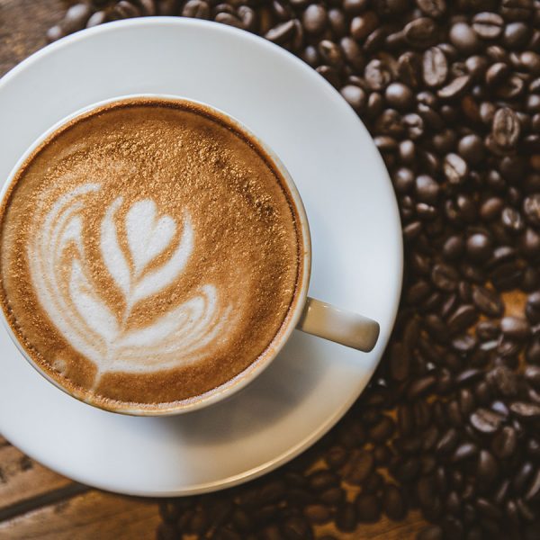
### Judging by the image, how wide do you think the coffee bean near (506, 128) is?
0.4 in.

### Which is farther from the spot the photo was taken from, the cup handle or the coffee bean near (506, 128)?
The coffee bean.

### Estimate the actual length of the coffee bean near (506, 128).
0.5 in.

